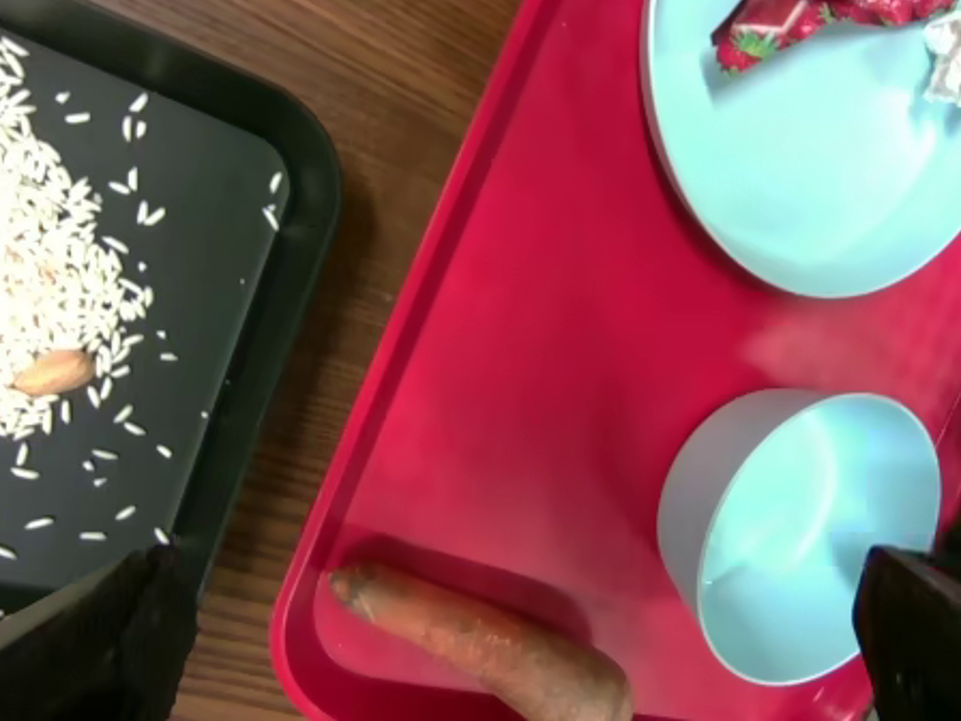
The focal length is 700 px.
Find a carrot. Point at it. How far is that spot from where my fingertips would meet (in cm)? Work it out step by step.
Where the fingertips would meet: pixel (517, 583), depth ~ 9.5 cm
Carrot: pixel (479, 636), depth ~ 24.0 cm
Ahead = object depth - fingertip depth = 24.0 - 9.5 = 14.5 cm
Right of the fingertips ~ -1.5 cm
Down from the fingertips ~ 7.0 cm
Total distance = sqrt(ahead**2 + right**2 + down**2) = sqrt(14.5**2 + (-1.5)**2 + 7.0**2) = 16.2 cm
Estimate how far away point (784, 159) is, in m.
0.270
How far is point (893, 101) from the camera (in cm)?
28.4
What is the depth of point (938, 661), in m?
0.077
